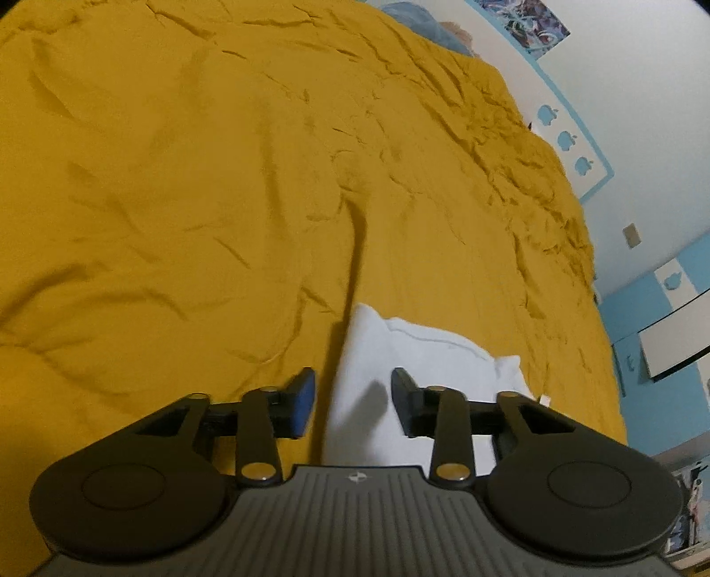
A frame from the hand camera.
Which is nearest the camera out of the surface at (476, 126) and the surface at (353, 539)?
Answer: Looks like the surface at (353, 539).
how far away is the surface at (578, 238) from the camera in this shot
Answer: I'd estimate 114.8 cm.
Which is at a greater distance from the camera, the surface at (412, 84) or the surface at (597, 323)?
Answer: The surface at (597, 323) lies farther out.
